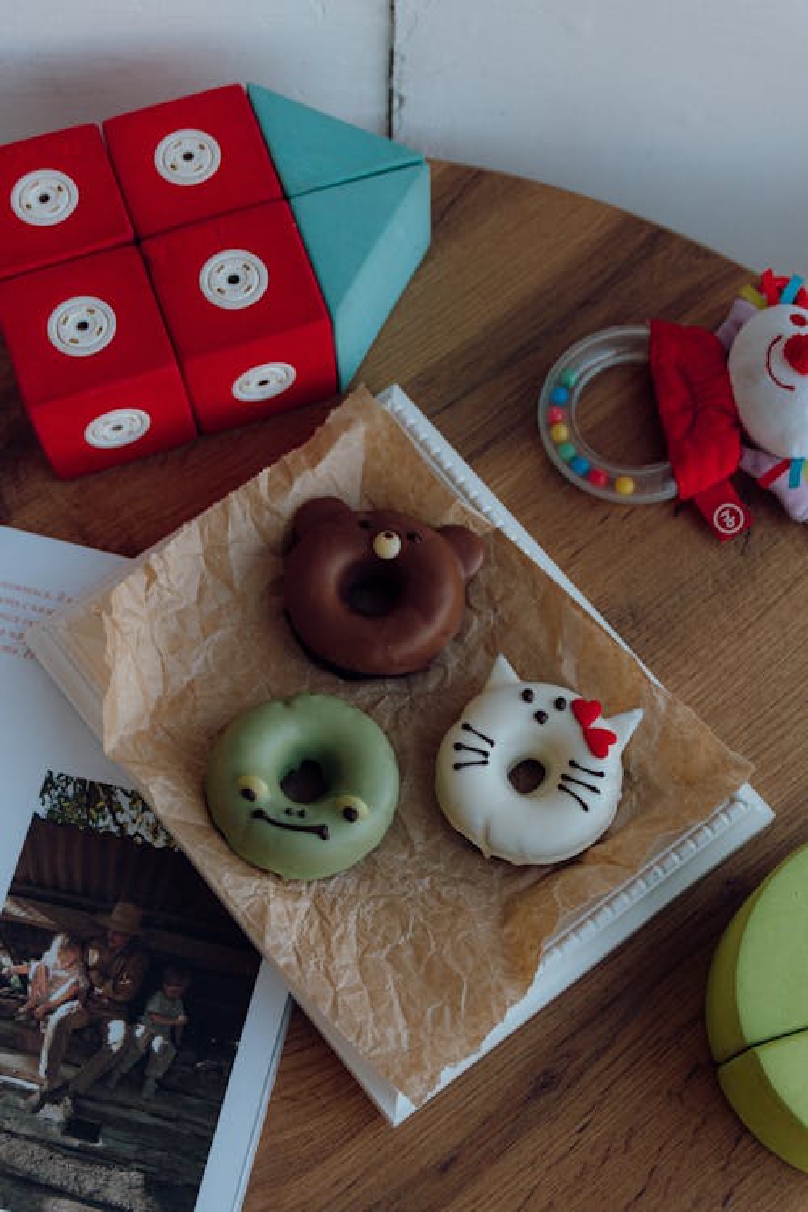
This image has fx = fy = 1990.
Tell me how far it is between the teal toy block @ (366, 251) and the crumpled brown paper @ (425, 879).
25.3 cm
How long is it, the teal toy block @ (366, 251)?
8.9 cm
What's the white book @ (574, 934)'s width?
18.9 cm
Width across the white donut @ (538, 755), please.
7.8 cm
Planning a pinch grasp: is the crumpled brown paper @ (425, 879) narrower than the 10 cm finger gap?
no
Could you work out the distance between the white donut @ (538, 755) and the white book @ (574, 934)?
6.9 cm
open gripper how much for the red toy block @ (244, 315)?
6.1 cm
